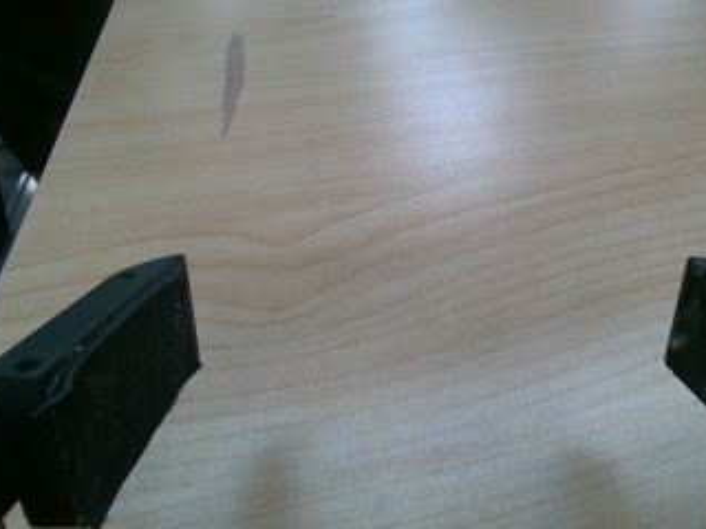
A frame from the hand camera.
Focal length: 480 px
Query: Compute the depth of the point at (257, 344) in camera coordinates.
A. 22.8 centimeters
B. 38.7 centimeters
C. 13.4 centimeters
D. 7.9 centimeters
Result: C. 13.4 centimeters
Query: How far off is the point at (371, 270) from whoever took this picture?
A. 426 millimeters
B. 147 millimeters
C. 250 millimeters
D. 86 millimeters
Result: B. 147 millimeters
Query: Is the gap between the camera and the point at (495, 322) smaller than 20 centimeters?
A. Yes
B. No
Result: A. Yes
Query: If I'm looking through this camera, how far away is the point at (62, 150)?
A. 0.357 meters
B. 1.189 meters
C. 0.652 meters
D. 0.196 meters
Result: D. 0.196 meters
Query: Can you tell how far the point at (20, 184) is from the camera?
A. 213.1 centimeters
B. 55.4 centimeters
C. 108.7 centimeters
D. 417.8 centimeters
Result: C. 108.7 centimeters
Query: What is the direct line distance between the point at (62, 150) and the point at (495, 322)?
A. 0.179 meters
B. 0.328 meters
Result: A. 0.179 meters
